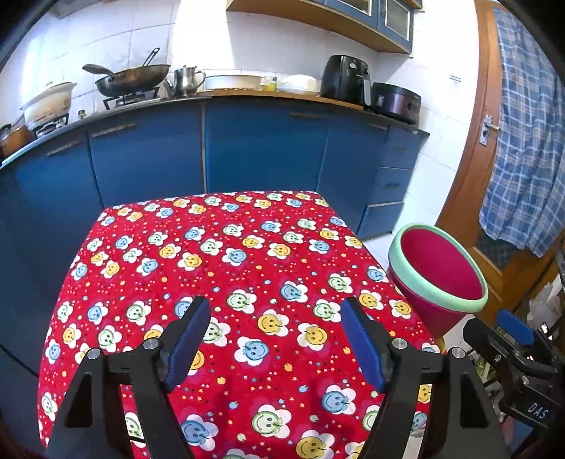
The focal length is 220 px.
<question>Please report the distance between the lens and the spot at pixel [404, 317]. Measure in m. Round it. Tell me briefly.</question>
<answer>The range from the camera to the spot at pixel [404, 317] is 0.27 m.</answer>
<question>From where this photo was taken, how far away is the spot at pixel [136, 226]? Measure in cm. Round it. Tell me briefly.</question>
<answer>The camera is separated from the spot at pixel [136, 226] by 38 cm.</answer>
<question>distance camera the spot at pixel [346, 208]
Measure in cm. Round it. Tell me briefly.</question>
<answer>The camera is separated from the spot at pixel [346, 208] by 108 cm.</answer>
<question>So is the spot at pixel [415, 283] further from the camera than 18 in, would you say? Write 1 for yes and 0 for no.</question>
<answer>0</answer>
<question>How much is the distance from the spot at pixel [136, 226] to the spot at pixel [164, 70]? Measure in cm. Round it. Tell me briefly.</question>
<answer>Between the spot at pixel [136, 226] and the spot at pixel [164, 70], the distance is 66 cm.</answer>
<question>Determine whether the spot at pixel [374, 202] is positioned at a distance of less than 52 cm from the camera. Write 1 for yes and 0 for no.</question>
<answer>0</answer>
